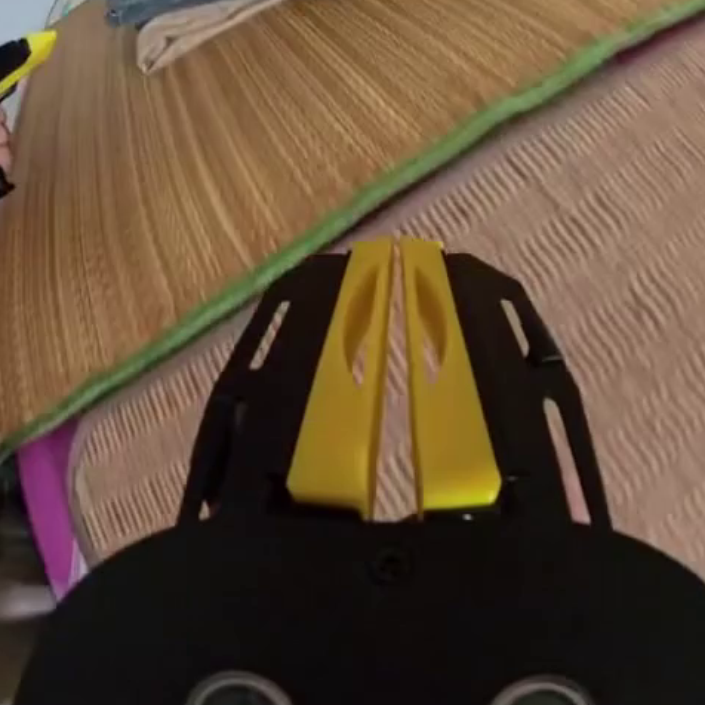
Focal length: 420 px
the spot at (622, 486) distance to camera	9 inches.
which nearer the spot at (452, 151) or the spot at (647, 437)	The spot at (647, 437).
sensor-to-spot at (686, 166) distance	10 inches.
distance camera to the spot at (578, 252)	11 inches.
